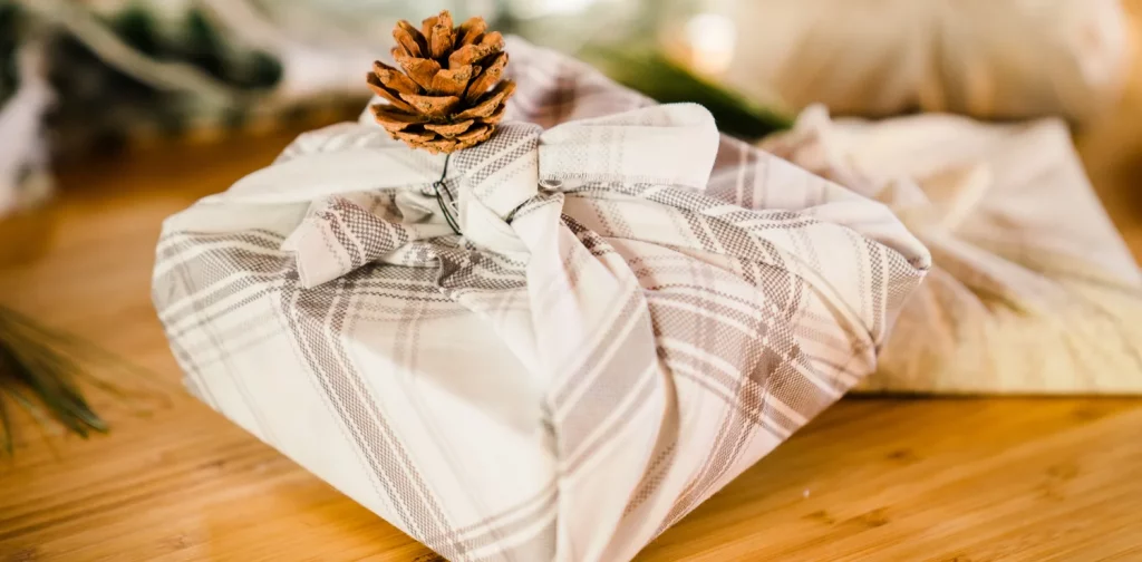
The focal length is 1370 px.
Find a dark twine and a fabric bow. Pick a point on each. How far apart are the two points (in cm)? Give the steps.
Dark twine: at (446, 199), depth ≈ 42.4 cm
Fabric bow: at (472, 180), depth ≈ 40.7 cm
Gap across the image ≈ 1.0 cm
Depth gap = 42.4 − 40.7 = 1.7 cm
Total distance = √(gap across the image² + depth gap²) = √(1.0² + 1.7²) = 2.0 cm
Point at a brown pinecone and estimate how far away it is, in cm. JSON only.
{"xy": [442, 85], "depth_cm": 39.2}
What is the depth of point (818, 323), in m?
0.414
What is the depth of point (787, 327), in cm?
40.6
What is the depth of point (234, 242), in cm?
43.3
